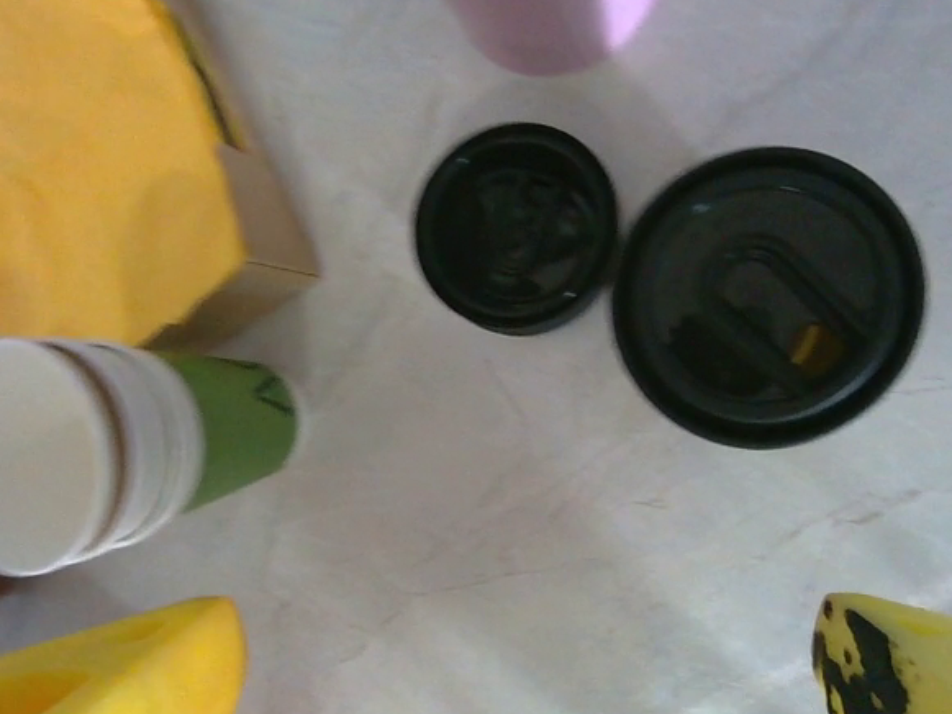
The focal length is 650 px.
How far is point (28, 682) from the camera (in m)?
0.071
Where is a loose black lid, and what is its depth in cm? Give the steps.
Pixel: (516, 226)
Edges: (516, 123), (516, 334)
Apparent size = 334 − 123 = 211 px
Actual size ≈ 9.2 cm
Depth = focal length × actual size / apparent size = 650 × 9.2 / 211 = 28.3 cm
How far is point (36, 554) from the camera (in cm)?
23.3
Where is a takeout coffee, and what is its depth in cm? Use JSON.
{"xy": [767, 295], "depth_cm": 18.1}
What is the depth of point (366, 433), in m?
0.353
